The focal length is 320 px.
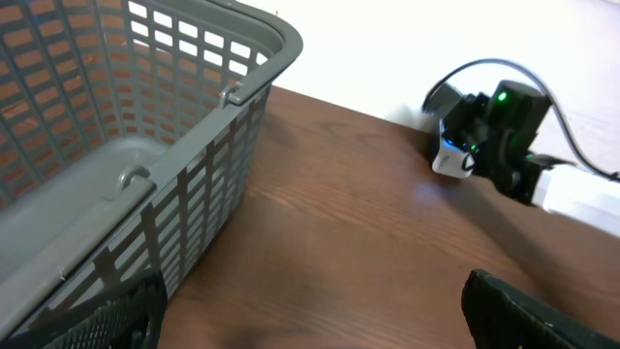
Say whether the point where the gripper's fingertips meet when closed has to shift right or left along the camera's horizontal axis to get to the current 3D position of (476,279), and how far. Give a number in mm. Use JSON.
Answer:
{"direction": "right", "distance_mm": 48}

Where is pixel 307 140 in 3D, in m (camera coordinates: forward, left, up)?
(0.646, 0.010, 0.070)

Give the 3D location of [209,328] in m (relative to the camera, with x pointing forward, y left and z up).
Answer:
(0.369, 0.121, -0.181)

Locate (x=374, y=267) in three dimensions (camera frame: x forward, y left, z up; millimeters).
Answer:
(475, -94, -140)

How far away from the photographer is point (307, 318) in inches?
15.79

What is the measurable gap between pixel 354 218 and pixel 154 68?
0.371 m

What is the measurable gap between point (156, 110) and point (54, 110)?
0.118m

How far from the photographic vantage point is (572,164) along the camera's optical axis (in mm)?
406

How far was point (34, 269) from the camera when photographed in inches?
4.71

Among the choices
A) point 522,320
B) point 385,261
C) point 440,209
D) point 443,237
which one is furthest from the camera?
point 440,209

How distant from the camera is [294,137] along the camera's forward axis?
2.116 feet

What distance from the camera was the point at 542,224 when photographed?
62.6 cm

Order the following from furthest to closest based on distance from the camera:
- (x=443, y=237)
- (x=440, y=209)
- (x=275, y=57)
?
(x=440, y=209) > (x=443, y=237) > (x=275, y=57)

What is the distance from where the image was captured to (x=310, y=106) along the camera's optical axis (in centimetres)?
73.4

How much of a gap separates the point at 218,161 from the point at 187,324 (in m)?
0.217

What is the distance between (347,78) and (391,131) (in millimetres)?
160

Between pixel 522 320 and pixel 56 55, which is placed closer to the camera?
pixel 522 320

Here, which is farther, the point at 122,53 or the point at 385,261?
the point at 385,261

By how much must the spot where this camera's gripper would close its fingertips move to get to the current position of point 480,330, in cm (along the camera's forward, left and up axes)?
(-0.9, -4.8, -1.0)

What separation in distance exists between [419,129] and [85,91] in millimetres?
663

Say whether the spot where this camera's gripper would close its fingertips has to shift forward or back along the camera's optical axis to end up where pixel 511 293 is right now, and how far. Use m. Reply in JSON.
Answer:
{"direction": "back", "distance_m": 0.019}

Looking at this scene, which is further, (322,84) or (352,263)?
(322,84)

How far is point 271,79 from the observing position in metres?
0.261

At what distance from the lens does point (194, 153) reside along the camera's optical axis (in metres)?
0.192

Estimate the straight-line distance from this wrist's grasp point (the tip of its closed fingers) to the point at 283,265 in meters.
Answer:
0.364

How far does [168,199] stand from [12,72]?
275 millimetres

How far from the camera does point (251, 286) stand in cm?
41.4
